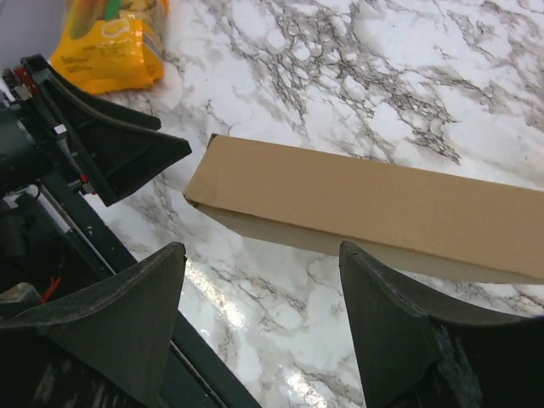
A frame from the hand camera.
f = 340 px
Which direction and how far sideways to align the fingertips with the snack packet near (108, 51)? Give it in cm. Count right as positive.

-20.4

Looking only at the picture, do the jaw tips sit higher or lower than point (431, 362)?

higher

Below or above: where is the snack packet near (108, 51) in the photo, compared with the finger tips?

above

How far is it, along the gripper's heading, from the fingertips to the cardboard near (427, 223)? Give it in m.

0.051

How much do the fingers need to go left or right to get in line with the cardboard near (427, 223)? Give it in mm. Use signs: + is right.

108

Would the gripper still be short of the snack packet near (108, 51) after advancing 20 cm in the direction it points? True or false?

true

